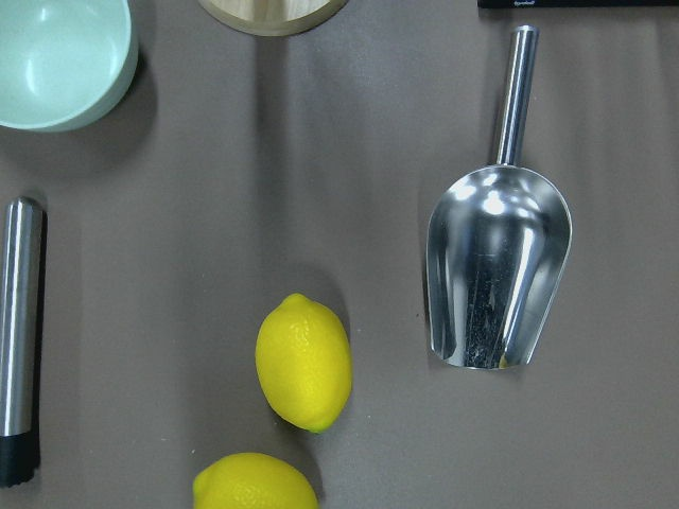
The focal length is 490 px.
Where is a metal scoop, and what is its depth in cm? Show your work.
Pixel: (499, 243)
Opposite edges: (453, 184), (569, 218)
Apparent span = √((569 − 453)² + (218 − 184)²) = 121 px
Real span ≈ 7.9 cm
Depth = focal length × real span / apparent span = 490 × 7.9 / 121 = 32.0 cm
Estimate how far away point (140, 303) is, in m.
0.375
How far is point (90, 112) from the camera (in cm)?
33.8
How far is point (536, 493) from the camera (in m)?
0.359
